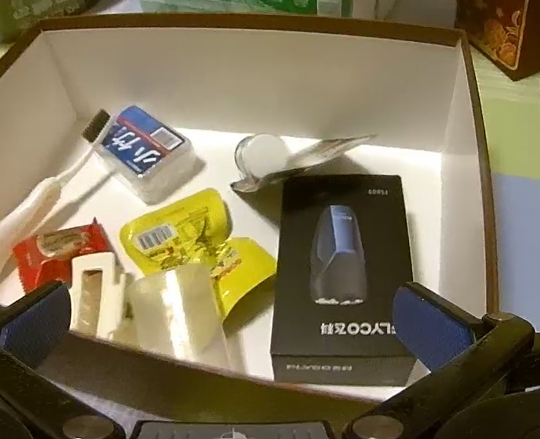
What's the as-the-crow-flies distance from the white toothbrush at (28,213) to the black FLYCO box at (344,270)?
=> 231 mm
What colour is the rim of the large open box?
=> The rim of the large open box is brown.
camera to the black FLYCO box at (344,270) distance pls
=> 273 mm
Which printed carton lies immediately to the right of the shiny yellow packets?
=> The FLYCO carton lies immediately to the right of the yellow packets.
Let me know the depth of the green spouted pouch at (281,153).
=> 333 mm
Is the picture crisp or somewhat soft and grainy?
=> The picture is somewhat soft and grainy.
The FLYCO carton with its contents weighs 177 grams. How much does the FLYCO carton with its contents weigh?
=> The FLYCO carton with its contents weighs 177 grams.
